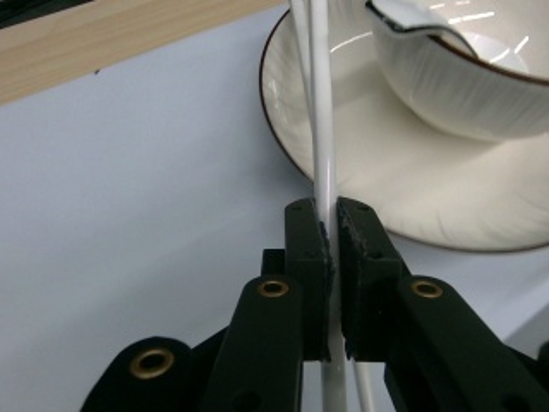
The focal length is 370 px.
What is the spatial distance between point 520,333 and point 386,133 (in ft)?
0.369

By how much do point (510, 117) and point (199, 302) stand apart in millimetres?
147

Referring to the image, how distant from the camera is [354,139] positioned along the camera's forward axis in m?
0.192

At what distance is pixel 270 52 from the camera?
0.188m

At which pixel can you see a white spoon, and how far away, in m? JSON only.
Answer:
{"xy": [410, 21], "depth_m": 0.109}

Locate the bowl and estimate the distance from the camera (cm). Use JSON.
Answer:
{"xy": [513, 76], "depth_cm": 12.2}

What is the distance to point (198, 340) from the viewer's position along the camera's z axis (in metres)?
0.158

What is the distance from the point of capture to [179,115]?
8.20 inches

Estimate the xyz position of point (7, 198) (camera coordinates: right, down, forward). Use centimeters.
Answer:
(-13.0, -0.4, 18.7)

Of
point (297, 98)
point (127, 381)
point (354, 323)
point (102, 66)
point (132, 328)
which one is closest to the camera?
point (127, 381)

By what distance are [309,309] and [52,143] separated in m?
0.185

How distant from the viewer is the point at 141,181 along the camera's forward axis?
0.625 ft

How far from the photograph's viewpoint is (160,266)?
17.1 centimetres

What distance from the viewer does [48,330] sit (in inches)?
6.29

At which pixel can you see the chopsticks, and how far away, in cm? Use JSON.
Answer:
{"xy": [323, 127], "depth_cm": 10.9}

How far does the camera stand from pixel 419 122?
0.197m

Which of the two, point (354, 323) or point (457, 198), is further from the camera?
point (457, 198)

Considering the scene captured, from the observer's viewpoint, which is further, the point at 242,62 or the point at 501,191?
the point at 242,62

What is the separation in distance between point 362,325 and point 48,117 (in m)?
0.208

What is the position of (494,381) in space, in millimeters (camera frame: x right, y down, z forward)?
(28, 23, 46)
